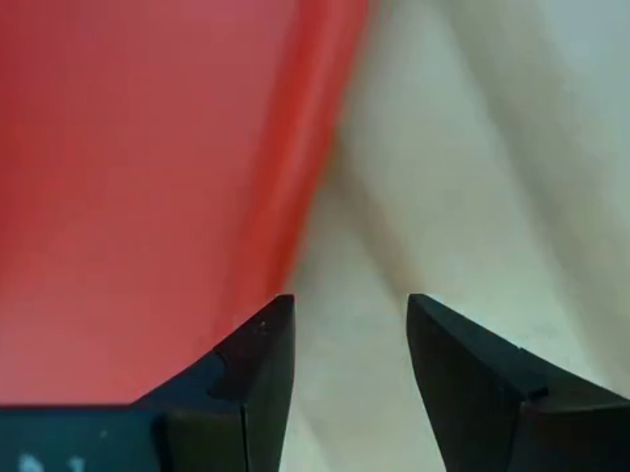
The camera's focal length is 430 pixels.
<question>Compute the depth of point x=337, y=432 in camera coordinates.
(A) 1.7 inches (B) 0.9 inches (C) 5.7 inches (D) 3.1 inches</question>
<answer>C</answer>
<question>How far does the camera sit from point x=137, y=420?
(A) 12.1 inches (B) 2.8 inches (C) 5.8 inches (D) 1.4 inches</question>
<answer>D</answer>
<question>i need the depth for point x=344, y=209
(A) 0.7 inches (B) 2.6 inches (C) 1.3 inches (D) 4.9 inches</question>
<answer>D</answer>
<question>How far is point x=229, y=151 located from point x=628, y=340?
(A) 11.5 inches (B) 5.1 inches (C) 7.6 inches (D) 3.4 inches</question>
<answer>B</answer>
